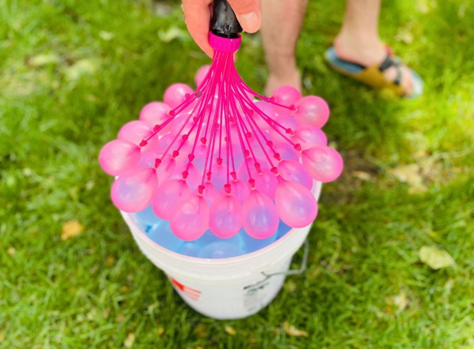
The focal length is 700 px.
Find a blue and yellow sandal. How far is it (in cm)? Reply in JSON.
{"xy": [375, 72], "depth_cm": 168.2}
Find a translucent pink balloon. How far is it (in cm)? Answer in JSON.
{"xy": [259, 215], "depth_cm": 104.8}
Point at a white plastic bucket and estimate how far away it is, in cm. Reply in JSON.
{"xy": [227, 273], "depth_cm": 110.2}
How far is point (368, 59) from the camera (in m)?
1.675
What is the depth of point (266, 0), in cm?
138.4
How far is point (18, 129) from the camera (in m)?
1.646
